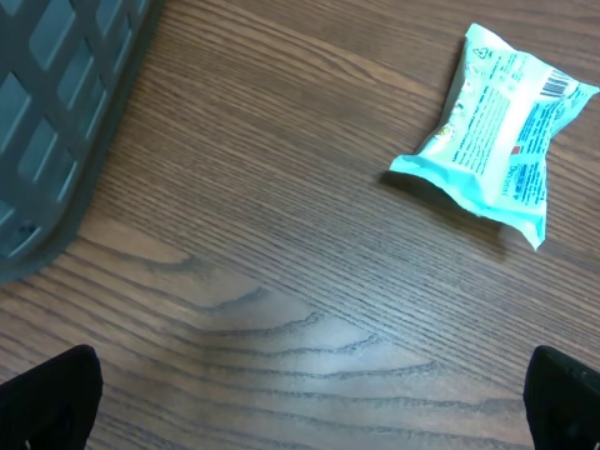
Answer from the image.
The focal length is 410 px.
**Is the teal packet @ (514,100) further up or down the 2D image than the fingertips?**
The teal packet @ (514,100) is further up in the 2D image.

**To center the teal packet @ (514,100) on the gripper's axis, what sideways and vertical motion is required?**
The gripper should go 4.6in to the right and 1.4in up.

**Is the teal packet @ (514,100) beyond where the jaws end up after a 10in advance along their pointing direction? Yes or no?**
no

